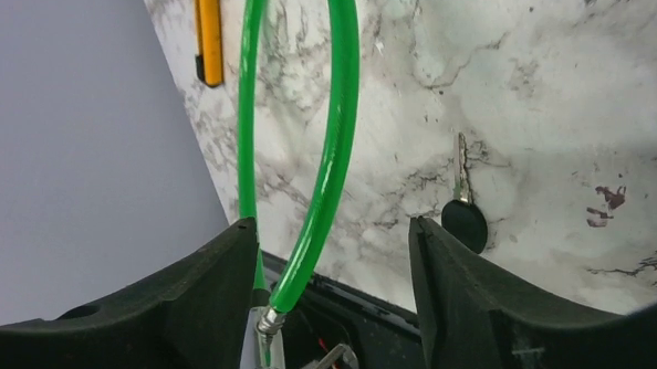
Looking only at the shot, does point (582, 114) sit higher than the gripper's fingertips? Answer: yes
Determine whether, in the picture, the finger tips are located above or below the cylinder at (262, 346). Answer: above
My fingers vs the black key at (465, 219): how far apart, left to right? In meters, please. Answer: 0.062 m to the right
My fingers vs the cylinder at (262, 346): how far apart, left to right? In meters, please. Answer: 0.034 m to the left
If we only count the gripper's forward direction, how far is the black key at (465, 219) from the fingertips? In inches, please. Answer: 1.6 in
